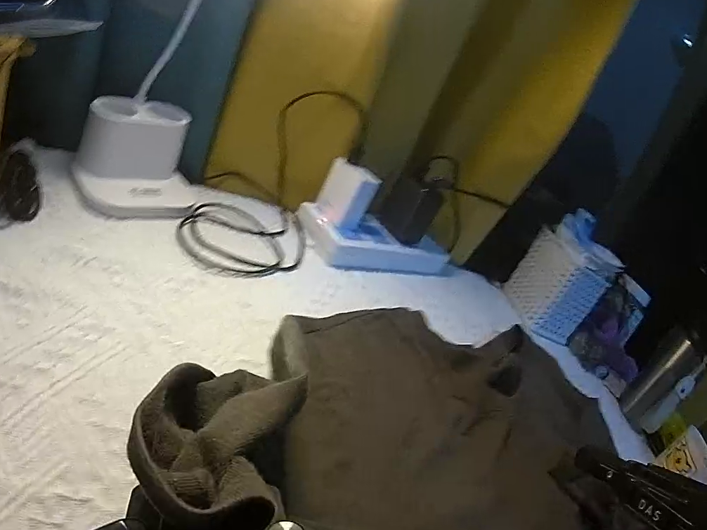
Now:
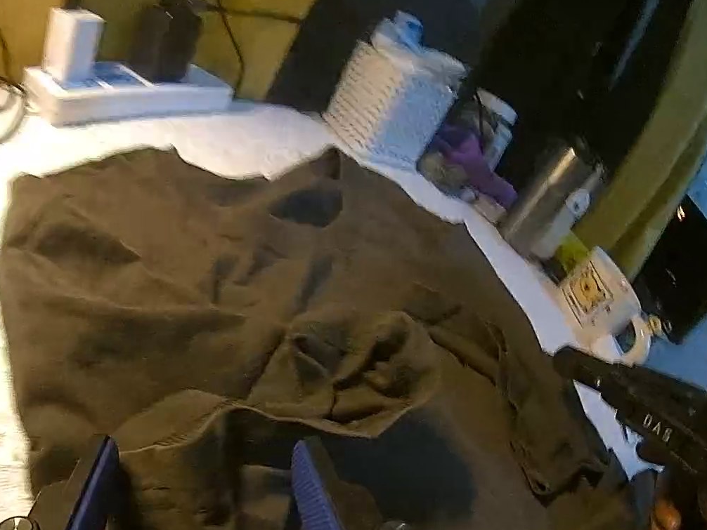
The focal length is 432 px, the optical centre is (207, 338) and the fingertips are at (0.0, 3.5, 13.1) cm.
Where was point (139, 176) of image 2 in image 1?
[401, 334]
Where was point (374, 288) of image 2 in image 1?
[535, 450]
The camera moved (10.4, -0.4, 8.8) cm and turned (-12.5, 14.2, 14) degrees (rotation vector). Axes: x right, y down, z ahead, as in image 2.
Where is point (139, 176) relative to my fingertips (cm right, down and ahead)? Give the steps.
In image 1: (401, 334)
Lens distortion: too large to triangulate
Estimated depth ≈ 25.6 cm
Right of the camera ≈ -4.3 cm
Down from the camera ≈ -10.2 cm
From the fingertips = (right, down, depth) - fingertips = (-4.3, -10.2, 25.6) - (0.0, 3.5, 13.1) = (-4.3, -13.7, 12.5) cm
Between the fingers? no
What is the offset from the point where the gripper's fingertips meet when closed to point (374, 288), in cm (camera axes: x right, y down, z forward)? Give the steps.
In image 1: (535, 450)
Lens distortion: too large to triangulate
Estimated depth ≈ 26.8 cm
Right of the camera ≈ 11.0 cm
Down from the camera ≈ -3.3 cm
From the fingertips = (right, down, depth) - fingertips = (11.0, -3.3, 26.8) - (0.0, 3.5, 13.1) = (11.0, -6.8, 13.7) cm
Between the fingers? no
